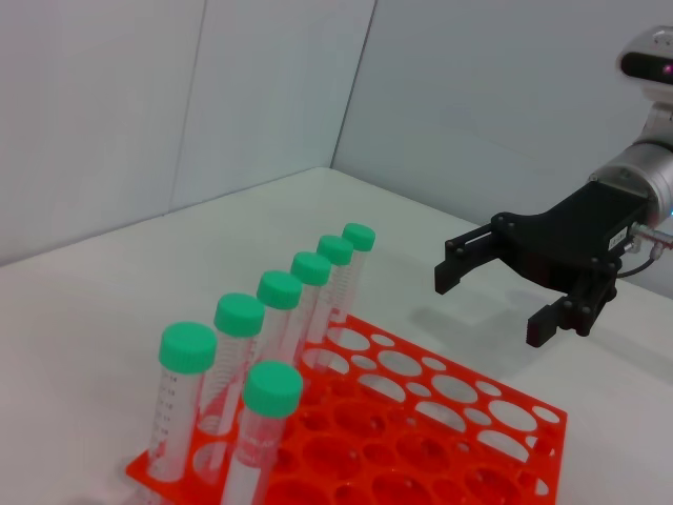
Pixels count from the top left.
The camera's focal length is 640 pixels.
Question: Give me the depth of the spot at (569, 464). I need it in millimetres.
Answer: 439 millimetres

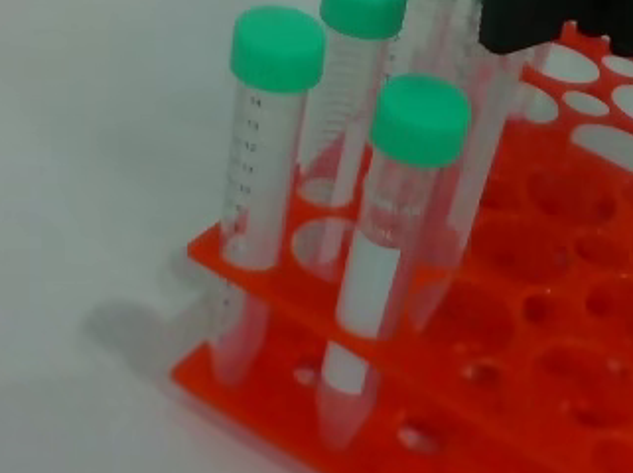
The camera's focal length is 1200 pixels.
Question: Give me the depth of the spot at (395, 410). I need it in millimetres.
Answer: 334 millimetres

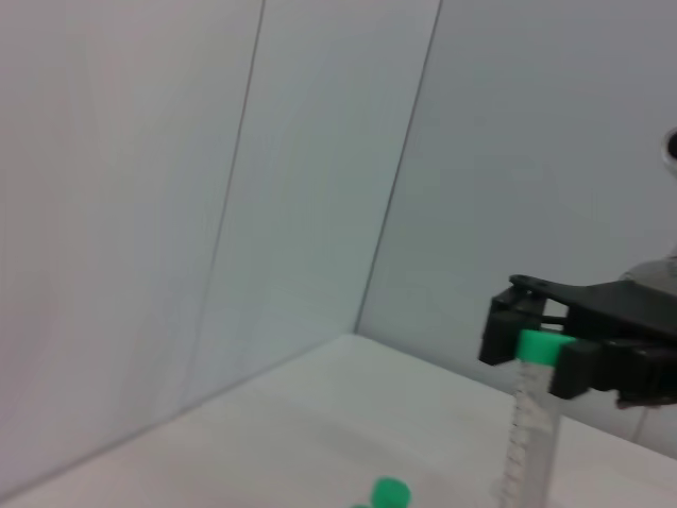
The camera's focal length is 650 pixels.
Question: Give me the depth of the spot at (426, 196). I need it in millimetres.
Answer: 879 millimetres

